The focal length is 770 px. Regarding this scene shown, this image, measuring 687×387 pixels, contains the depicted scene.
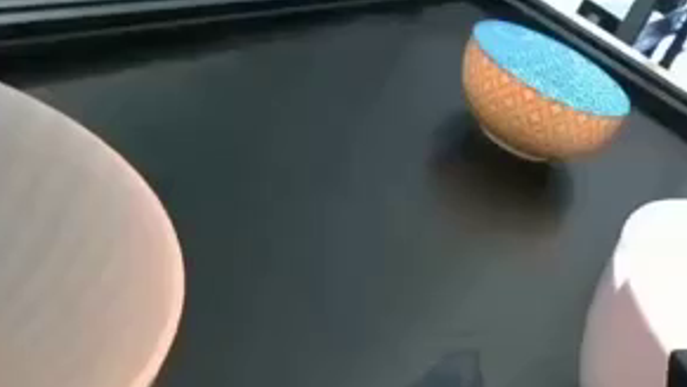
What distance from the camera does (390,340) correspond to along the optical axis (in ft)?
1.068

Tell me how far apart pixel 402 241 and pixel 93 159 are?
179 millimetres

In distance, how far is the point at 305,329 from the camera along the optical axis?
0.319 metres

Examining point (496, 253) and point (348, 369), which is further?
point (496, 253)

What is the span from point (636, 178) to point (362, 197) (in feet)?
0.825

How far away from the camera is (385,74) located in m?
0.559

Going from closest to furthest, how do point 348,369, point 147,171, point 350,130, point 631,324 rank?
point 631,324 < point 348,369 < point 147,171 < point 350,130

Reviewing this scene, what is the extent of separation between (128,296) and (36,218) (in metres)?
0.047

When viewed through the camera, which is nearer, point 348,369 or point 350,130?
point 348,369

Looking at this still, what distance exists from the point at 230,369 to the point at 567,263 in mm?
211

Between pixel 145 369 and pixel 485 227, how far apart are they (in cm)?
27.1

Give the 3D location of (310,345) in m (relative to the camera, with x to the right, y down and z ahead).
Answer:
(-0.012, 0.061, 0.313)

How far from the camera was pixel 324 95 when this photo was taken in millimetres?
497

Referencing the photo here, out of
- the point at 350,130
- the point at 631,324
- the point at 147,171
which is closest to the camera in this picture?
the point at 631,324

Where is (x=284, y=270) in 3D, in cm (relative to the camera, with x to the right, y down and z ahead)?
(-2.4, 3.4, 34.5)

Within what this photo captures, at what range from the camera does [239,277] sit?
1.099ft

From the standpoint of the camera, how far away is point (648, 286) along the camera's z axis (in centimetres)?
30.0

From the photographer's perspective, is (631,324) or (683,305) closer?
(631,324)

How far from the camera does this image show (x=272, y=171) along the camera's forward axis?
40.8cm

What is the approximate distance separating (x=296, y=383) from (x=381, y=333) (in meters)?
0.048

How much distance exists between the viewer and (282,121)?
45.3cm

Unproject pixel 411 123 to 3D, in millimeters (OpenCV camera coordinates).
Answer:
(46, -45, 506)

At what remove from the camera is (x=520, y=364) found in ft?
1.097
